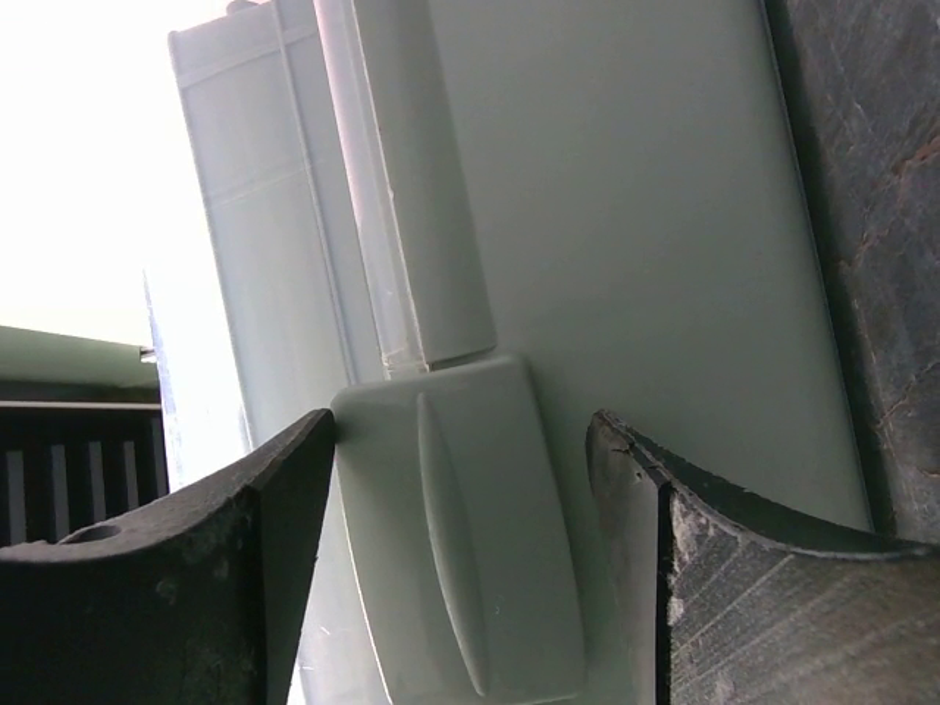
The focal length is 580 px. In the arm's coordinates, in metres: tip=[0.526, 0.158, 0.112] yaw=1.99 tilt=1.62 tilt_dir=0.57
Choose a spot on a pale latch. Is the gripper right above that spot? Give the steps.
Pale latch: at (457, 530)
Spot straight below the gripper: (474, 420)
Error right in the picture ≈ 0.009 m (as if seen from straight overhead; perspective puts the point's pixel left of the landing spot)
Error up in the picture ≈ 0.025 m (as if seen from straight overhead; perspective puts the point's pixel below the landing spot)
Picture right, in the arm's axes = (cos(yaw), sin(yaw)) = (cos(1.99), sin(1.99)) = (-0.407, 0.913)
Picture up, in the arm's axes = (-sin(yaw), cos(yaw)) = (-0.913, -0.407)
Move = error right · picture right + error up · picture up = 0.009 · (-0.407, 0.913) + 0.025 · (-0.913, -0.407) = (-0.026, -0.002) m
New position = tip + move = (0.526, 0.158) + (-0.026, -0.002) = (0.500, 0.156) m
Length of the move = √((-0.026)² + (-0.002)²) = 0.026 m
Lined up (within 0.02 m)? 0.026 ≥ 0.02, so no
